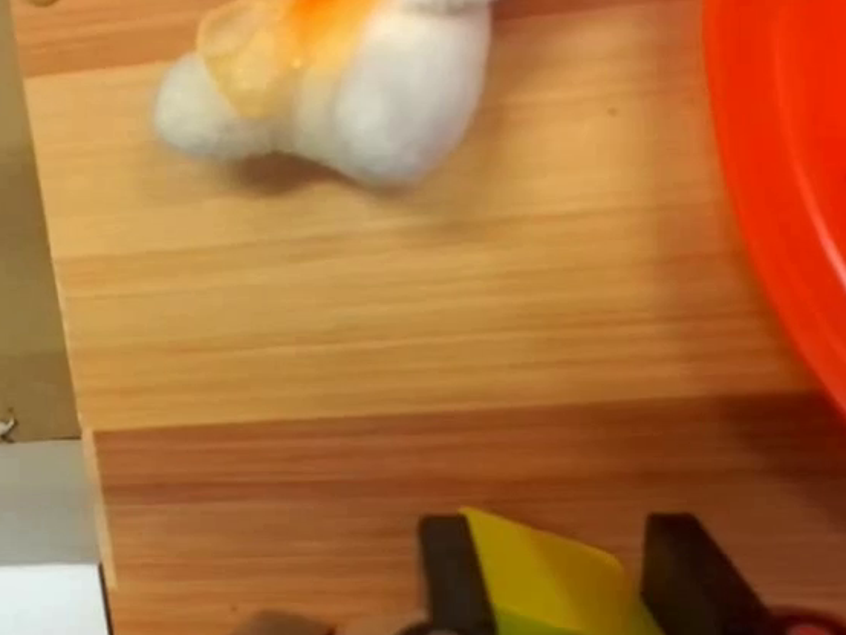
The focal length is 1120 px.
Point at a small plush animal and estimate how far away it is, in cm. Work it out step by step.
Position in the image: (332, 72)
Edge pixels: (213, 12), (487, 58)
Size in the image = √((487 - 213)² + (58 - 12)²) = 278 px
Actual size ≈ 3.8 cm
Distance = focal length × actual size / size in the image = 1120 × 3.8 / 278 = 15.3 cm
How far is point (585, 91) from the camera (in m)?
0.17
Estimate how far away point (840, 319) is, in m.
0.16
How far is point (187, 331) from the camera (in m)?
0.19
